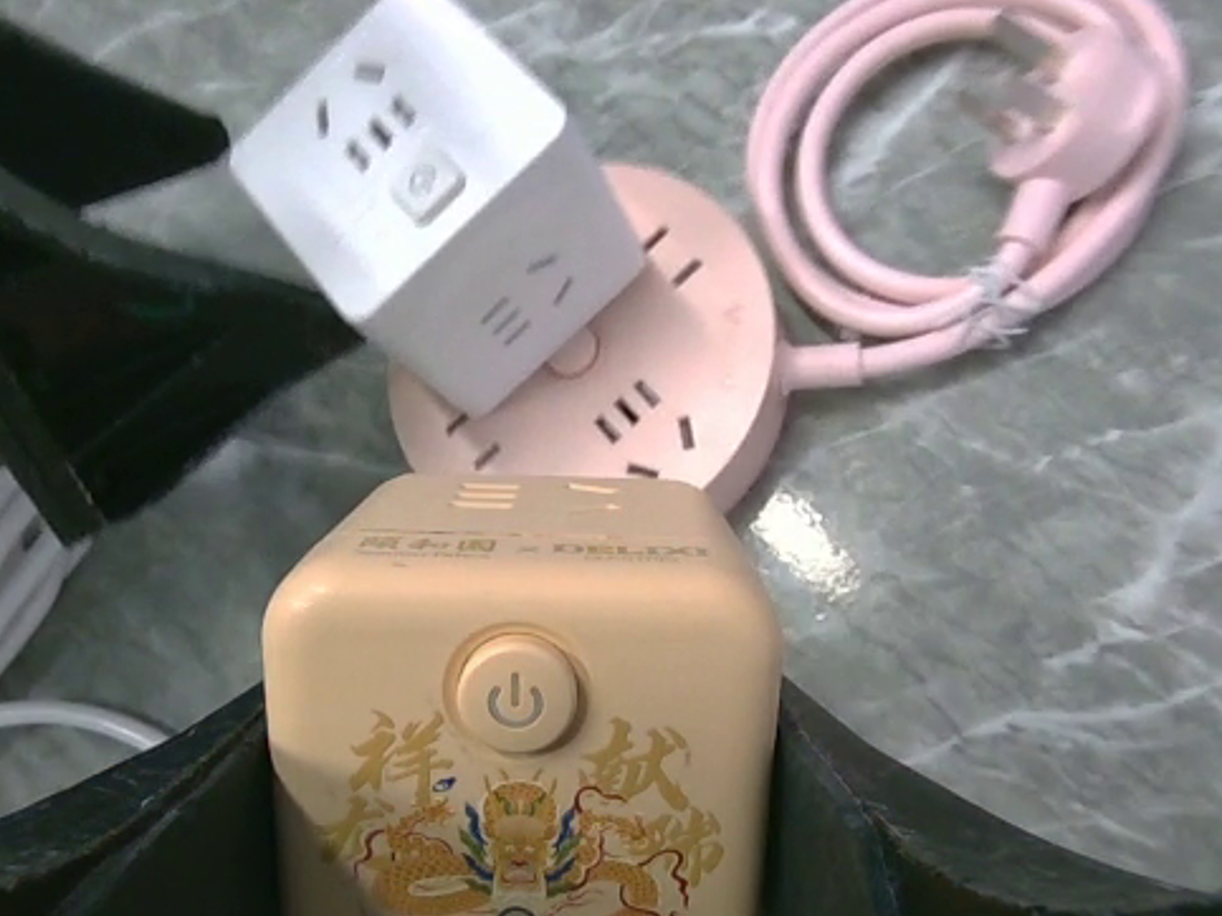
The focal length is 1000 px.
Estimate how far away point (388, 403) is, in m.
0.294
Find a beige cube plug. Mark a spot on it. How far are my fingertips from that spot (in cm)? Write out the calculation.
Where the fingertips would meet: pixel (529, 679), depth ~ 14.9 cm
Beige cube plug: pixel (522, 674), depth ~ 10.2 cm
Ahead = object depth - fingertip depth = 10.2 - 14.9 = -4.7 cm
Right of the fingertips ~ 0.1 cm
Down from the fingertips ~ -0.6 cm
Total distance = sqrt(ahead**2 + right**2 + down**2) = sqrt((-4.7)**2 + 0.1**2 + (-0.6)**2) = 4.7 cm
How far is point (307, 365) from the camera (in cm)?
23.8
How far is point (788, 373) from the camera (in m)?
0.244
